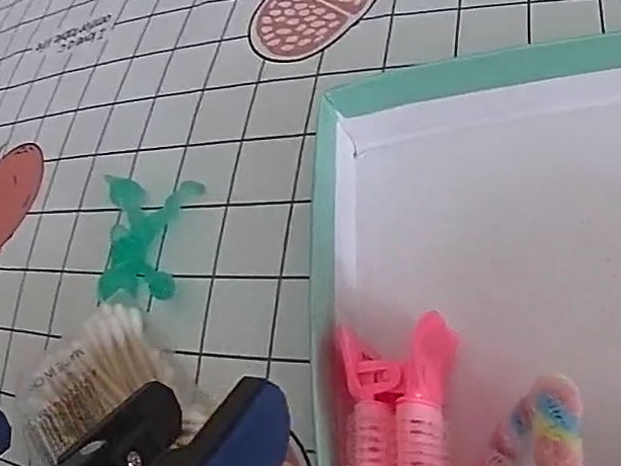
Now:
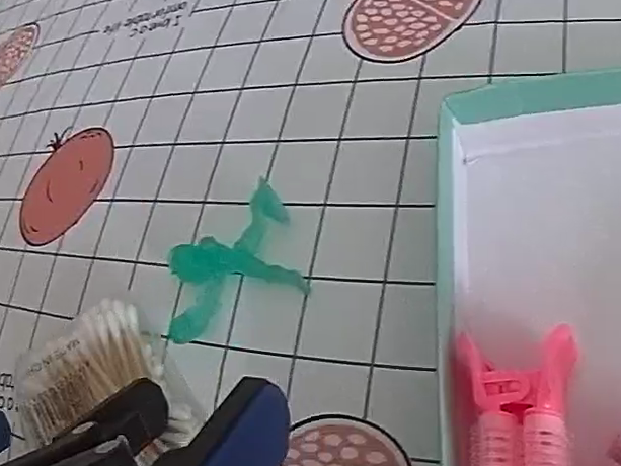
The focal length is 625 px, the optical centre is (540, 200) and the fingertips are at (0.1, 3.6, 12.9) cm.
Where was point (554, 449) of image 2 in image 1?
[425, 437]
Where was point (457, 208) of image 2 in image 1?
[340, 201]
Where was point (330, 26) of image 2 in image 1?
[237, 30]
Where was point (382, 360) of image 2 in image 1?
[278, 354]
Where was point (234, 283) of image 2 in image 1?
[146, 285]
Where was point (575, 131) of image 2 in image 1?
[465, 117]
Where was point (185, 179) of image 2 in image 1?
[105, 189]
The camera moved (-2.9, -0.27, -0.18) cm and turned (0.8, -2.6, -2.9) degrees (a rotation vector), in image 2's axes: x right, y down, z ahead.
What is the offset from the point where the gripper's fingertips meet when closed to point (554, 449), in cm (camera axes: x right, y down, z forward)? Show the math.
Same point in image 1: (425, 437)
Lens distortion: too large to triangulate
Depth by eye ≈ 15.1 cm
Right of the camera ≈ 0.4 cm
Down from the camera ≈ 6.4 cm
From the fingertips = (right, down, depth) − fingertips = (0.4, 6.4, 15.1) − (0.1, 3.6, 12.9) = (0.3, 2.8, 2.2) cm
Between the fingers? no
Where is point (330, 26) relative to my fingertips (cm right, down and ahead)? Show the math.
Same point in image 1: (237, 30)
Lens distortion: too large to triangulate
Depth by eye ≈ 27.1 cm
Right of the camera ≈ -9.8 cm
Down from the camera ≈ -8.1 cm
From the fingertips = (right, down, depth) − fingertips = (-9.8, -8.1, 27.1) − (0.1, 3.6, 12.9) = (-9.9, -11.7, 14.2) cm
Between the fingers? no
